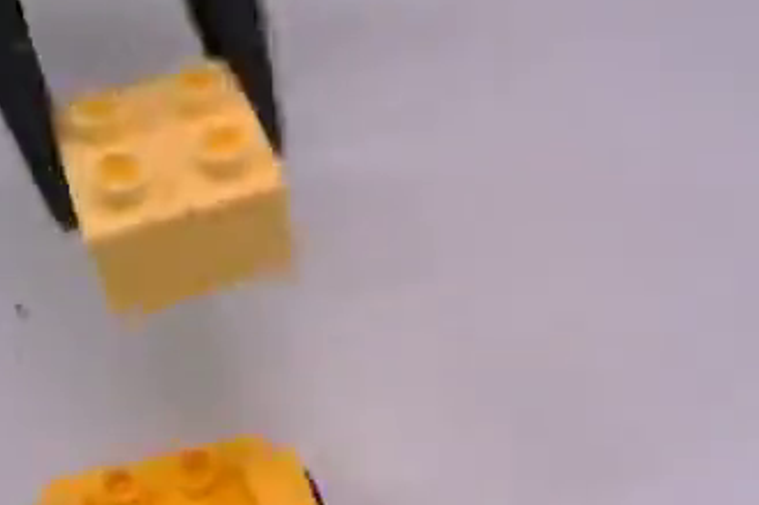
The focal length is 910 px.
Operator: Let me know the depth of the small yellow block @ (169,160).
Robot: 14.1 centimetres
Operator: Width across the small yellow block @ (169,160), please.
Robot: 3.1 centimetres
